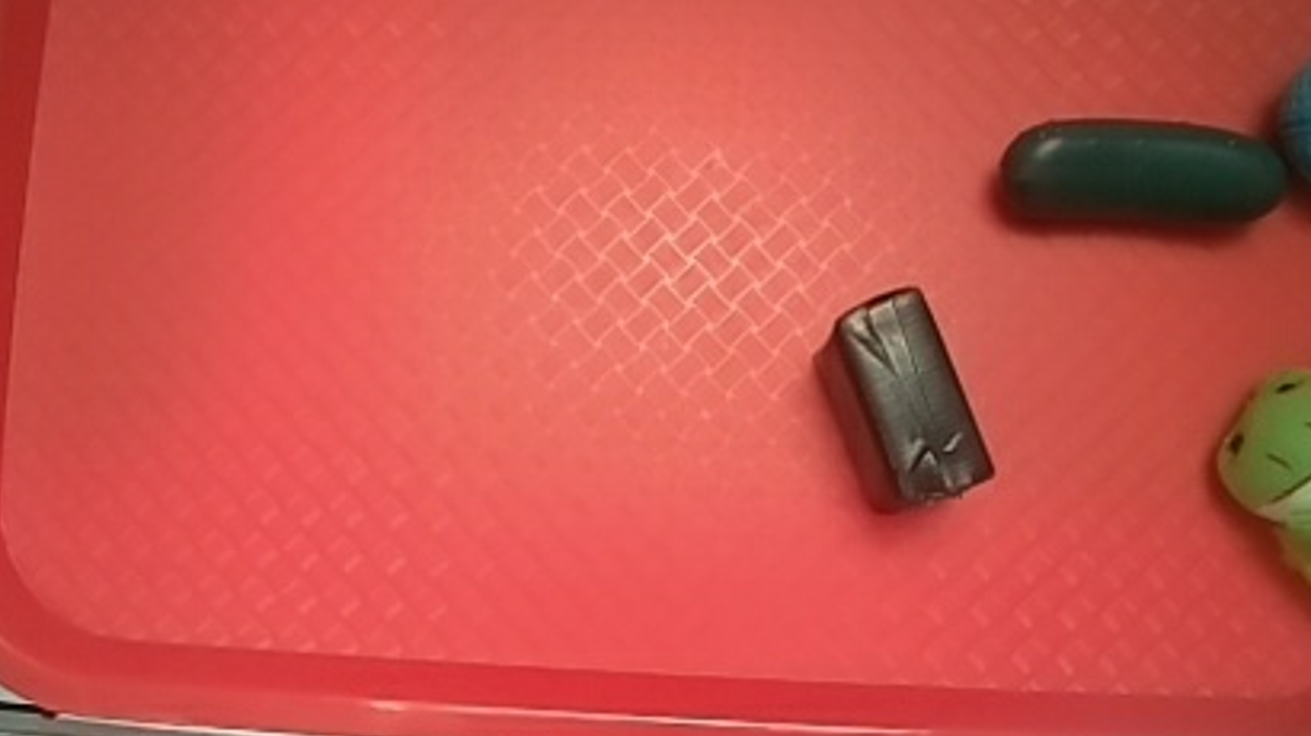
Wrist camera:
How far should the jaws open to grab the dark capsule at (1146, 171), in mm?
25
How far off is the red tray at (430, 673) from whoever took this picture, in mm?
269
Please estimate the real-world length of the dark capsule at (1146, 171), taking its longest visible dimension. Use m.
0.071
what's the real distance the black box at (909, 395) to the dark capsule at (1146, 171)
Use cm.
8.8
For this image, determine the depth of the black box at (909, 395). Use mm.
230
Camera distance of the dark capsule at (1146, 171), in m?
0.250
